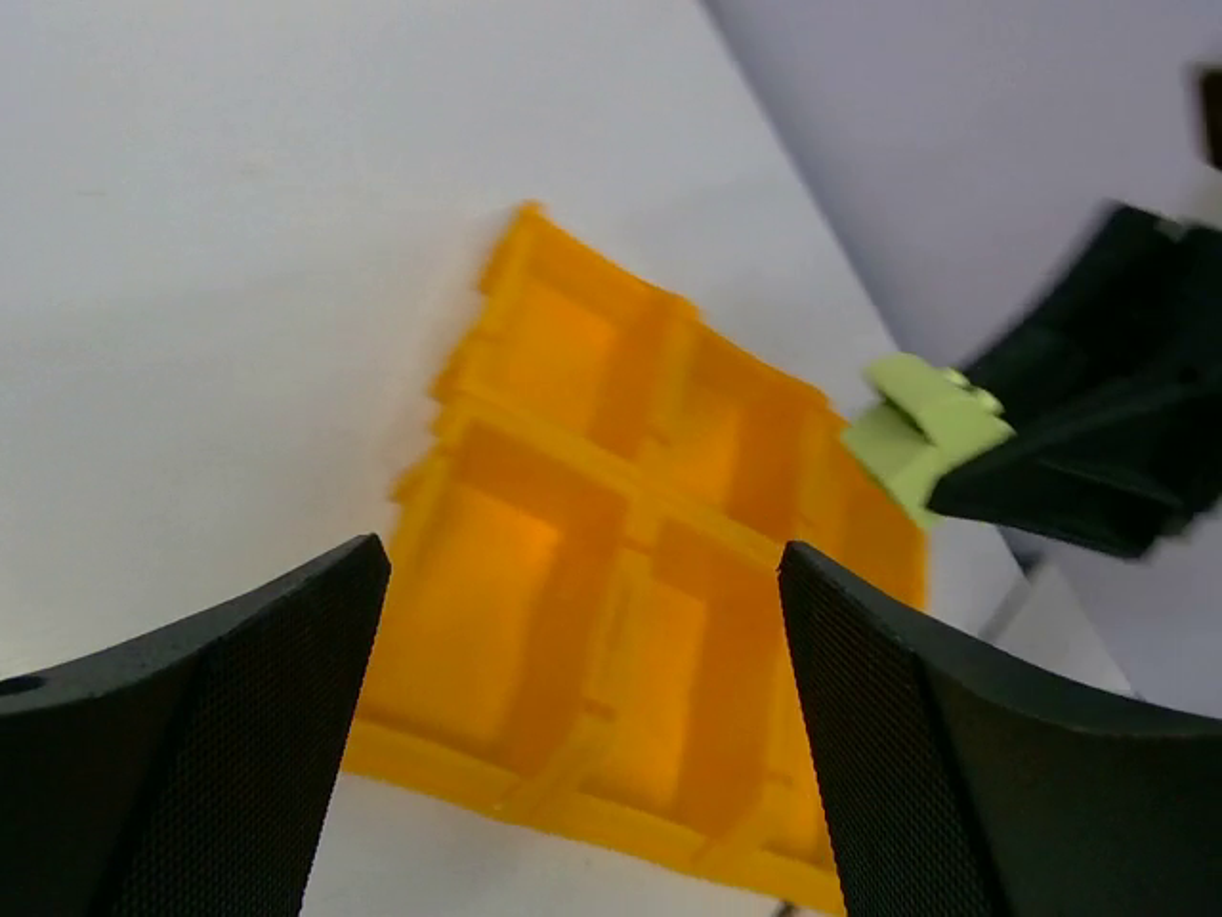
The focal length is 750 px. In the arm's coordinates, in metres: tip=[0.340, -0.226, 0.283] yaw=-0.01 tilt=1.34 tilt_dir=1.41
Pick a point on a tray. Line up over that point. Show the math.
Tray: pixel (575, 575)
Where the gripper would land: (302, 690)
Offset right in the image ≈ 0.130 m
Offset up in the image ≈ 0.069 m
Image right, in the arm's axes = (cos(yaw), sin(yaw)) = (cos(-0.01), sin(-0.01)) = (1.000, -0.010)
Image up, in the arm's axes = (-sin(yaw), cos(yaw)) = (0.010, 1.000)
Move = offset right · image right + offset up · image up = 0.130 · (1.000, -0.010) + 0.069 · (0.010, 1.000) = (0.131, 0.068) m
New position = tip + move = (0.340, -0.226) + (0.131, 0.068) = (0.471, -0.158) m
Distance to move = √(0.131² + 0.068²) = 0.148 m
Lined up already (within 0.02 m)? 0.148 ≥ 0.02, so no
